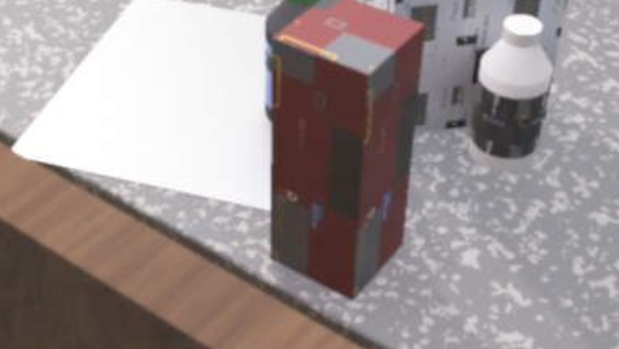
> Is the bottle near column 510, row 98 in excess of 1.5 m from the lens?
No
> Does the gap between the lens and the box near column 342, row 141 exceed 2 m?
No
> distance camera the spot at column 295, row 198
[metres] No need to be exact.
0.80 m
> distance from the spot at column 370, row 170 to the box near column 342, row 141 (metres)? No need to be exact.
0.03 m
